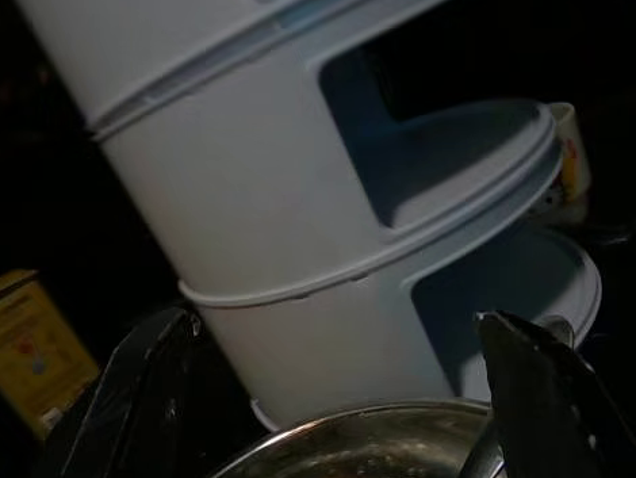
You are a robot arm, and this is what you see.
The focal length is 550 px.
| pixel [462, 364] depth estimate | 29.9 cm |
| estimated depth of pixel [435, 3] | 23.5 cm |
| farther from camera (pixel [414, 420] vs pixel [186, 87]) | Pixel [186, 87] |
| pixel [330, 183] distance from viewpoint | 23.0 cm |
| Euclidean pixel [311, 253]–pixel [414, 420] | 8.5 cm |
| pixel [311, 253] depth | 24.3 cm |
